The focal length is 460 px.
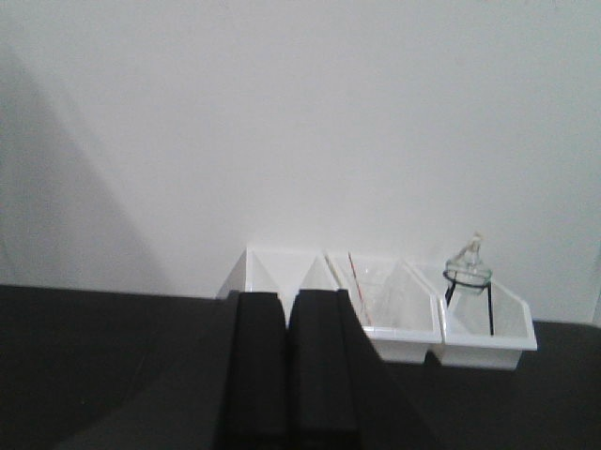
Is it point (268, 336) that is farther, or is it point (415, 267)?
point (415, 267)

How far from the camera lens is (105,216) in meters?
0.89

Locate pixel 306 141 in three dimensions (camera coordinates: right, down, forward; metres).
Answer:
(0.034, -0.124, 0.892)

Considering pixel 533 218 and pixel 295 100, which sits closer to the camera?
pixel 295 100

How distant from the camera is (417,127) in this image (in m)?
0.90

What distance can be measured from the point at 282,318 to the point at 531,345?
786mm

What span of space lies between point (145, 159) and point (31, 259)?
0.29m

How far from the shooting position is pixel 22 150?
853 millimetres

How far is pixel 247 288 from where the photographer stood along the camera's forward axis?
0.73 m

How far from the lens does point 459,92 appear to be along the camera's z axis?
89.8 centimetres

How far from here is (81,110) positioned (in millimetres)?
848

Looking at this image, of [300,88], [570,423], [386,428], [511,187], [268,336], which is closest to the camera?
[386,428]

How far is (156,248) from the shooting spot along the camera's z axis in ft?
2.99

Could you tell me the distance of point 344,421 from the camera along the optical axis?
2.89 inches

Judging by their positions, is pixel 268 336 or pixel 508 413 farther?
pixel 508 413

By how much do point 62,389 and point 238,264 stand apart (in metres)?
0.39

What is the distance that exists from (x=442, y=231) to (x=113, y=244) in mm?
656

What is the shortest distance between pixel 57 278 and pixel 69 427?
1.405 ft

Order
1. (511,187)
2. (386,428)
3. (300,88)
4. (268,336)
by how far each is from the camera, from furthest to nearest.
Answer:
(511,187)
(300,88)
(268,336)
(386,428)

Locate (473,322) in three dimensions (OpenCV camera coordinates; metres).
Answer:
(0.349, 0.220, 0.882)

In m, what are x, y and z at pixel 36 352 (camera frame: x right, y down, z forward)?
(-0.371, 0.216, 0.690)

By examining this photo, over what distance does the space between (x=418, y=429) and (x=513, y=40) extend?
0.97m

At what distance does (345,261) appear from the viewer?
0.94 meters
